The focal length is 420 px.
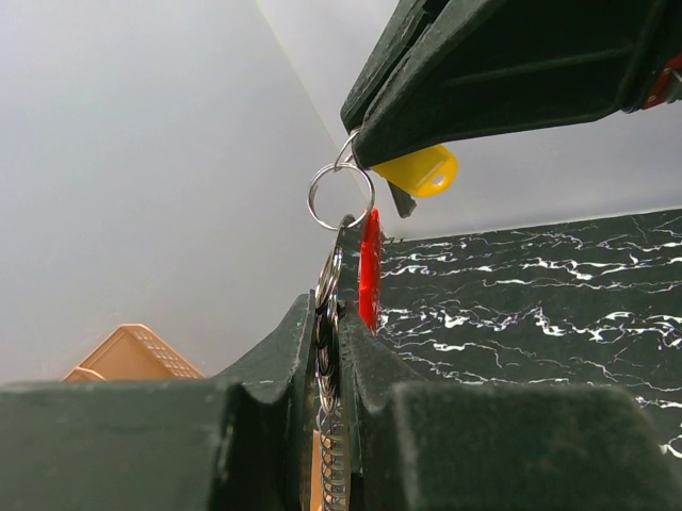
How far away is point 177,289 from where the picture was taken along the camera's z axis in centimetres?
69.5

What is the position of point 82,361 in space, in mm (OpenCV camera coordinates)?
(-344, 141, 567)

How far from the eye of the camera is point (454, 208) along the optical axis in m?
0.875

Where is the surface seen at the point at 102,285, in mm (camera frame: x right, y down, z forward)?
(-344, 41, 619)

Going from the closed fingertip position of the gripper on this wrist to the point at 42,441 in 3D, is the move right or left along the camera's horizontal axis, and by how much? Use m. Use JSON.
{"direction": "left", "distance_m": 0.020}

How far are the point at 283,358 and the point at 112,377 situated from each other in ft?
1.976

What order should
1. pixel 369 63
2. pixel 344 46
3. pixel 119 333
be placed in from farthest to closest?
pixel 344 46
pixel 119 333
pixel 369 63

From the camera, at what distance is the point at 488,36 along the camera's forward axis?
0.107 m

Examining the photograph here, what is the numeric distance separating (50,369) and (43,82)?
40.2cm

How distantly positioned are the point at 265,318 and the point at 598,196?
62.4 centimetres

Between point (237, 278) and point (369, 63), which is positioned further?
point (237, 278)

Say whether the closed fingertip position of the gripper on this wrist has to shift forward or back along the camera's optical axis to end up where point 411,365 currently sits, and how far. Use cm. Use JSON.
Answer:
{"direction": "forward", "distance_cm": 47.7}

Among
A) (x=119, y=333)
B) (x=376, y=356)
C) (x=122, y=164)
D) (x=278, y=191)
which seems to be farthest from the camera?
(x=278, y=191)

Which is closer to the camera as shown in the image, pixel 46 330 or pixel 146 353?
pixel 46 330

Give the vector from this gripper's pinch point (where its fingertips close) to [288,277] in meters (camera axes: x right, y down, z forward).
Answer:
(-0.089, 0.019, 0.697)

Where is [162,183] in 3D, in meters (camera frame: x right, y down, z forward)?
(-0.282, -0.124, 0.688)

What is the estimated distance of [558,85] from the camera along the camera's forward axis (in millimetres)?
121

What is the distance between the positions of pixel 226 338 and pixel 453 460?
29.68 inches

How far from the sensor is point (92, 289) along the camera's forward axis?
24.02 inches

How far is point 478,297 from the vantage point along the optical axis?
0.667 m

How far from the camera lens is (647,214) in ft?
2.029

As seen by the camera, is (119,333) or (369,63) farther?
(119,333)

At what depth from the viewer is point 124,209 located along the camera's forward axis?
64.8 centimetres

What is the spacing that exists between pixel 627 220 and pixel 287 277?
590 millimetres

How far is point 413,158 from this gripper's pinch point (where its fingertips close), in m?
0.064

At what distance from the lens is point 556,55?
11.0 centimetres

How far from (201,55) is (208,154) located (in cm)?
17.5
